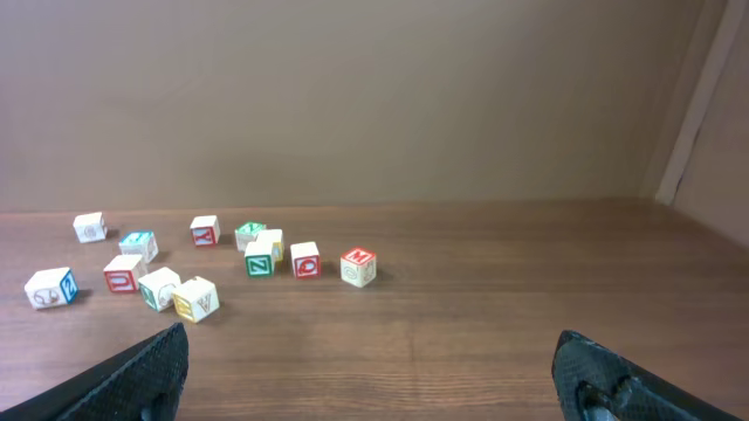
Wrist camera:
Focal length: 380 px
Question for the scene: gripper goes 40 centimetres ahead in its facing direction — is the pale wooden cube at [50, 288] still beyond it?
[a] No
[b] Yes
[a]
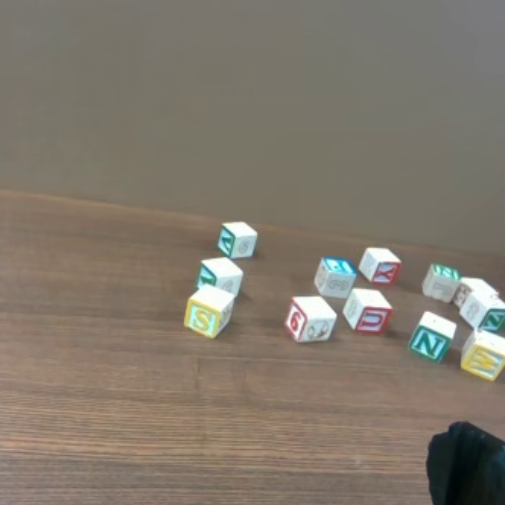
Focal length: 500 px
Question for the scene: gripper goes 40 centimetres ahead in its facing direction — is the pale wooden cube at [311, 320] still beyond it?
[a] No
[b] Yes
[a]
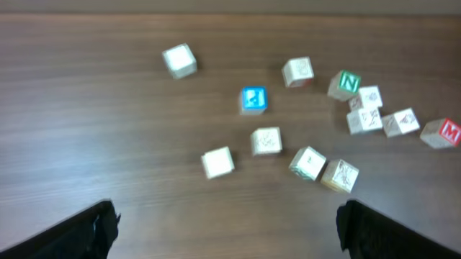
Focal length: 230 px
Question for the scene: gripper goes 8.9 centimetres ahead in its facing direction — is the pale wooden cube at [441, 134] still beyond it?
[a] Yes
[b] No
[a]
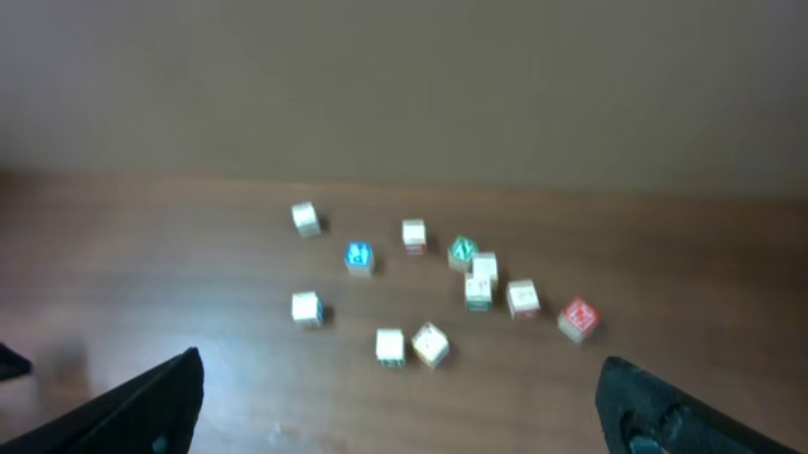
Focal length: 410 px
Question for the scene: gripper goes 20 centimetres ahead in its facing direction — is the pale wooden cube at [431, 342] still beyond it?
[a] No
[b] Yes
[b]
